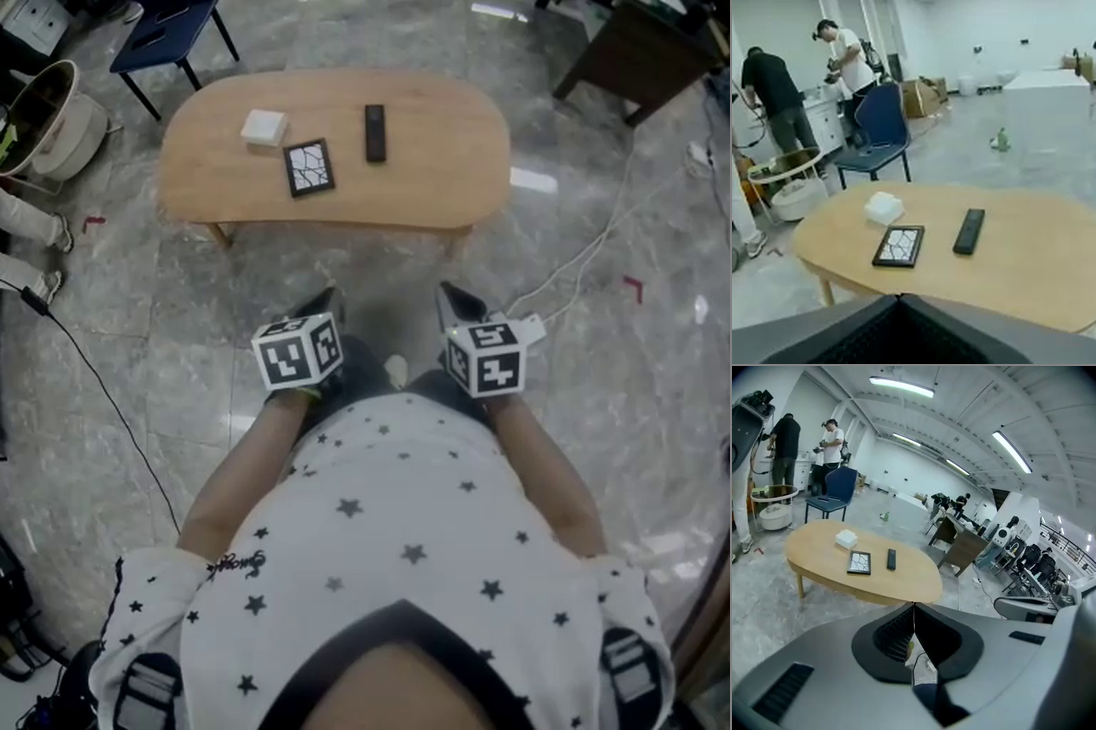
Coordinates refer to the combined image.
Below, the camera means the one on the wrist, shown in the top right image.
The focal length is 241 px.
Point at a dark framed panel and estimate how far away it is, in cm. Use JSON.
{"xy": [902, 247], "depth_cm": 62.6}
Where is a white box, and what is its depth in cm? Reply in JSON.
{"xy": [884, 206], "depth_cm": 74.6}
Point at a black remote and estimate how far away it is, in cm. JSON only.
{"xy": [969, 234], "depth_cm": 59.8}
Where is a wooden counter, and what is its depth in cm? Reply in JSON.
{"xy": [1045, 258], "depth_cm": 48.4}
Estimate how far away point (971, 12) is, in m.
4.580
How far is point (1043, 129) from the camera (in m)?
1.940
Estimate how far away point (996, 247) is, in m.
0.561
